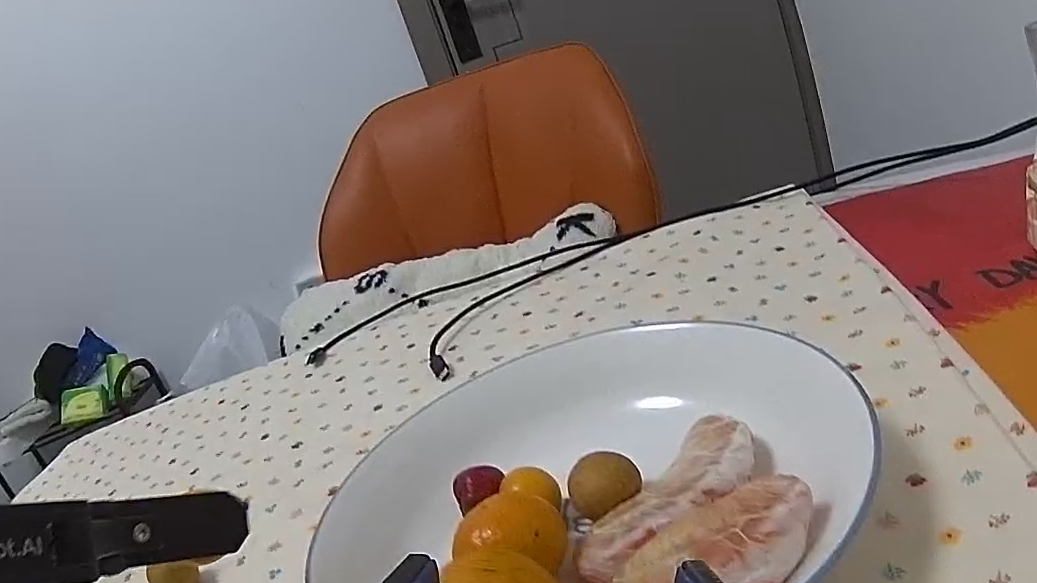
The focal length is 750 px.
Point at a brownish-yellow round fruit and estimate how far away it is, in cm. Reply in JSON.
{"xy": [600, 481], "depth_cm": 27.5}
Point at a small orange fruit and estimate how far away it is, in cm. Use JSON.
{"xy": [511, 521], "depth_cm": 24.5}
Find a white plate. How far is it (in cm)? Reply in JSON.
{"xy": [628, 390], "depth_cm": 33.5}
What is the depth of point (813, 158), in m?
1.75
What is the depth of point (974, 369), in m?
0.29
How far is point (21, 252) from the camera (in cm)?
174.3
